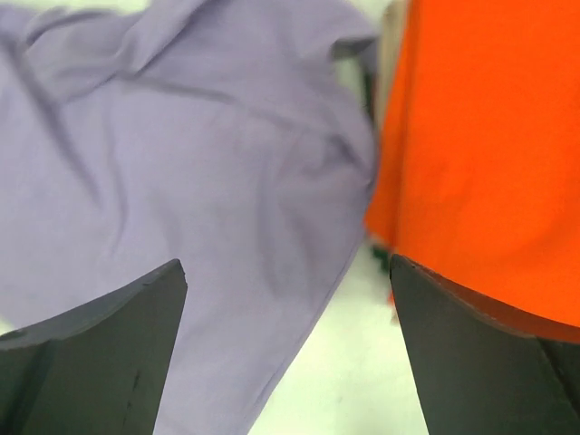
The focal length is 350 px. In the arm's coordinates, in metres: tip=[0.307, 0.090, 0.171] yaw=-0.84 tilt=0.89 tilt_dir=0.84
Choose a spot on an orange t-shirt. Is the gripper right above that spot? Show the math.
Orange t-shirt: pixel (476, 201)
Where the gripper would land: (314, 242)
Gap right in the picture: about 0.101 m
Gap up in the picture: about 0.030 m
Picture right, in the arm's axes = (cos(yaw), sin(yaw)) = (cos(-0.84), sin(-0.84)) = (0.667, -0.745)
Picture up, in the arm's axes = (-sin(yaw), cos(yaw)) = (0.745, 0.667)
Move = gap right * picture right + gap up * picture up = 0.101 * (0.667, -0.745) + 0.030 * (0.745, 0.667) = (0.090, -0.055) m
Goal = tip + move = (0.307, 0.090) + (0.090, -0.055) = (0.397, 0.035) m
Distance to move = sqrt(0.090^2 + (-0.055)^2) = 0.105 m
Lined up (within 0.02 m)? 0.105 >= 0.02, so no
